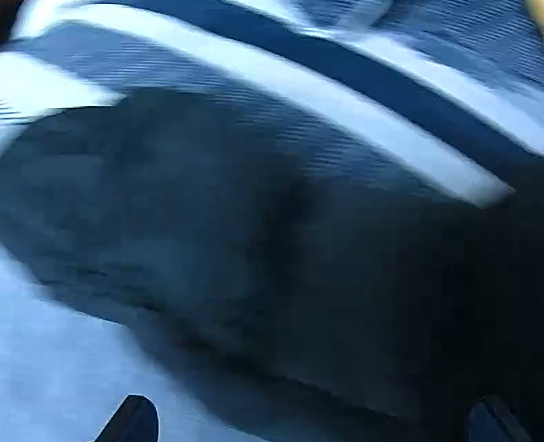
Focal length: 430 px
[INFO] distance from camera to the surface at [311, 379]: 15.9 cm
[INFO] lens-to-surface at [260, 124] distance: 31.0 cm
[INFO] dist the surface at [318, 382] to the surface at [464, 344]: 6.4 cm
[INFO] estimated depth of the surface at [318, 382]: 15.8 cm
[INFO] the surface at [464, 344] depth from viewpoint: 15.9 cm
